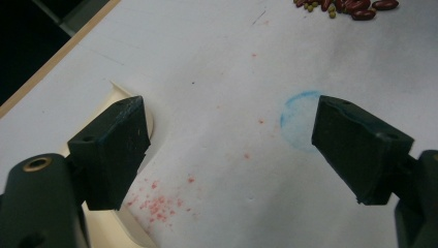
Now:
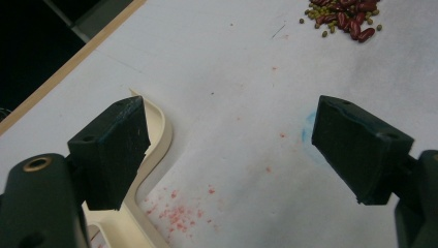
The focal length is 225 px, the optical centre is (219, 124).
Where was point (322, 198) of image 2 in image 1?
[299, 182]
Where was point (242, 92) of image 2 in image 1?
[222, 80]
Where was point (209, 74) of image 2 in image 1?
[190, 64]
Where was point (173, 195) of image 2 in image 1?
[153, 186]
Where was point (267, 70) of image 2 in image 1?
[247, 57]
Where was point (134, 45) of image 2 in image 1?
[117, 38]
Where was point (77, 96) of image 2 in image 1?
[60, 92]
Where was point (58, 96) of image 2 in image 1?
[41, 92]
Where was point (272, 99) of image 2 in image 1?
[251, 86]
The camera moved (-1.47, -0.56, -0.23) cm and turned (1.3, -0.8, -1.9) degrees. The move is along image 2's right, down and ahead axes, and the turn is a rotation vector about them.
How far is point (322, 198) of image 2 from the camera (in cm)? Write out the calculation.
In image 1: (299, 182)
Lens distortion: small
With the camera's turn undone = (299, 182) rotated by (-1.3, 0.8, 1.9) degrees = (301, 190)
Parallax in x = 301 − 322 = -21 px
Pixels from centre = 301 − 219 = 82 px
Depth = (focal length × move right − pixels from centre × move ahead) / parallax = (225 × (-1.47) − 82 × (-0.23)) / (-21) = (-330.75 − (-18.86)) / (-21) = -311.89 / (-21) = 14.9 cm
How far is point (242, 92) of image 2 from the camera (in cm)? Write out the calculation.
In image 1: (222, 80)
Lens distortion: small
With the camera's turn undone = (222, 80) rotated by (-1.3, 0.8, 1.9) degrees = (226, 85)
Parallax in x = 226 − 242 = -16 px
Pixels from centre = 226 − 219 = 7 px
Depth = (focal length × move right − pixels from centre × move ahead) / parallax = (225 × (-1.47) − 7 × (-0.23)) / (-16) = (-330.75 − (-1.61)) / (-16) = -329.14 / (-16) = 20.6 cm
